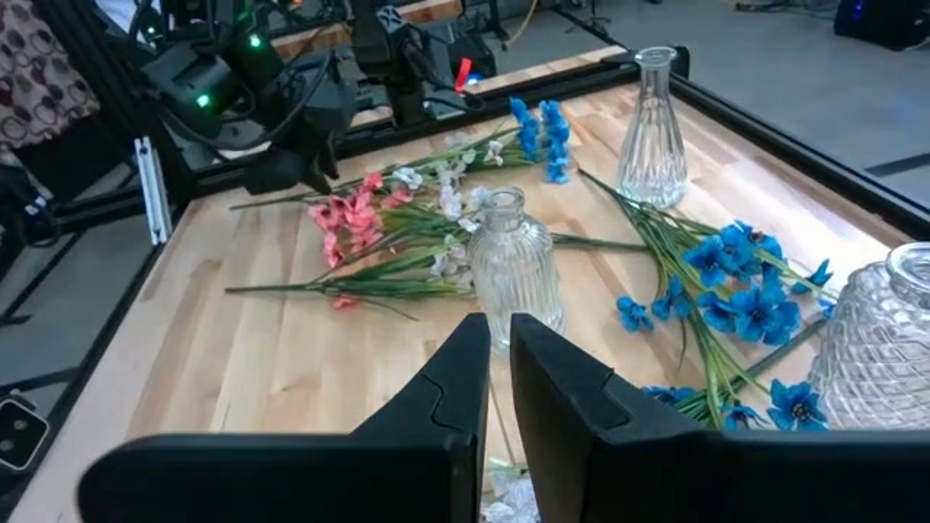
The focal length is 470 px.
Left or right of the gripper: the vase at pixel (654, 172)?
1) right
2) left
1) right
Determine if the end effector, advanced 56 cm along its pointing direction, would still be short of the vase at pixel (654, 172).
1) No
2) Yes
1) No
